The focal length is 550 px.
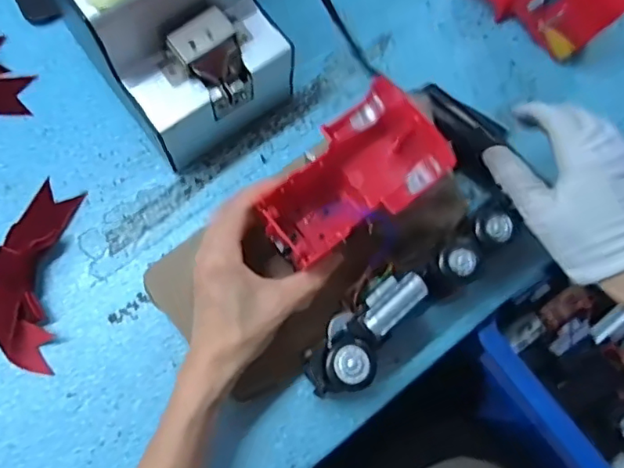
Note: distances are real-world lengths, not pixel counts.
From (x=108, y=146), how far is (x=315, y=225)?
0.685 feet

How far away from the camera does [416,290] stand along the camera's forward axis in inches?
15.08

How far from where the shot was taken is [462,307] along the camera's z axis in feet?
1.491

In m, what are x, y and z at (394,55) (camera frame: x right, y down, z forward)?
(0.075, -0.165, 0.516)

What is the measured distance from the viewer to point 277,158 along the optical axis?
48.5 cm

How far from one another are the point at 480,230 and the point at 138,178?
11.12 inches

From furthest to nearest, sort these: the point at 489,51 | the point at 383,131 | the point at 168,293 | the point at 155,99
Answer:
the point at 489,51, the point at 155,99, the point at 168,293, the point at 383,131

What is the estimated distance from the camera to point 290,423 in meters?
0.423

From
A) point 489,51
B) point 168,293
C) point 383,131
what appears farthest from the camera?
point 489,51

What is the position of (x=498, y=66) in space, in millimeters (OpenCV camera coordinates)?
(169, -153, 518)

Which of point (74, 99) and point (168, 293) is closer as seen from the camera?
point (168, 293)

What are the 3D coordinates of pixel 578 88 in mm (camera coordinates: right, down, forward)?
(244, -134, 528)

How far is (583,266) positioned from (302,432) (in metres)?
0.233

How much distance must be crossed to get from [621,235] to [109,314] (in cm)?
37.8

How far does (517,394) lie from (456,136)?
21.7cm

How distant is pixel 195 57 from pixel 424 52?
22.8cm

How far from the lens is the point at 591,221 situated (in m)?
0.383

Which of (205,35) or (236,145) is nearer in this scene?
(205,35)

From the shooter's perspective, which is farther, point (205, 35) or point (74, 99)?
point (74, 99)

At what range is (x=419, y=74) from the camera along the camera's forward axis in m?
0.512

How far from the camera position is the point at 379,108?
373 mm

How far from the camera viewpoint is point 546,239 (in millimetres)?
394

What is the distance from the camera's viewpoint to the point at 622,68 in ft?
1.788
